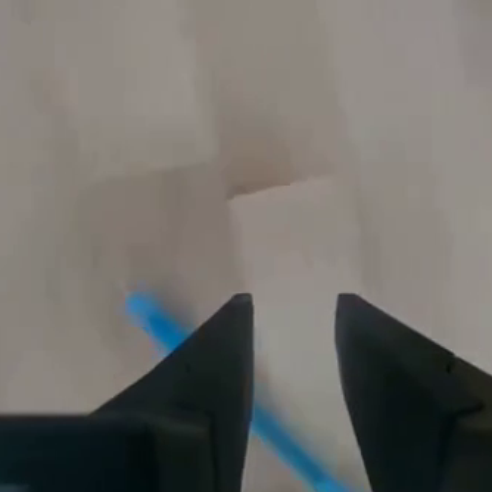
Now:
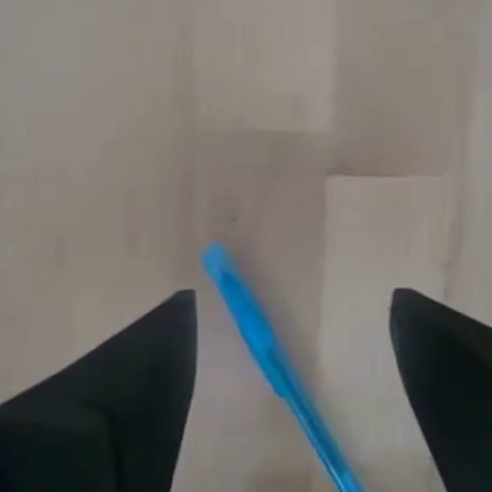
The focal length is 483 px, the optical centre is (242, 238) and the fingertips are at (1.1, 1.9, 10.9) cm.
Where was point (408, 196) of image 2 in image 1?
[308, 199]
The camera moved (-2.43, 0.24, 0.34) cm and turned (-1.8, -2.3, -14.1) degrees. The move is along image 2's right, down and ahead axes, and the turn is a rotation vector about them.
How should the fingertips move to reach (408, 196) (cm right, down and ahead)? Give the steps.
Match in image 1: (308, 199)
Lens distortion: small
With the camera's turn undone = (308, 199) rotated by (1.8, 2.3, 14.1) degrees = (337, 203)
Shift in x = 337 − 408 = -71 px
Pixels from centre = 337 − 242 = 95 px
Depth = (focal length × move right − pixels from centre × move ahead) / shift = (483 × (-2.43) − 95 × 0.34) / (-71) = (-1173.69 − 32.3) / (-71) = -1205.99 / (-71) = 17.0 cm
Right of the camera = (x − centre x) × depth / focal length = (408 − 242) × 17.0 / 483 = 5.8 cm
Down from the camera = (y − centre y) × depth / focal length = (196 − 238) × 17.0 / 483 = -1.5 cm
From the fingertips = (right, down, depth) − fingertips = (5.8, -1.5, 17.0) − (1.1, 1.9, 10.9) = (4.7, -3.4, 6.1) cm
Between the fingers? no
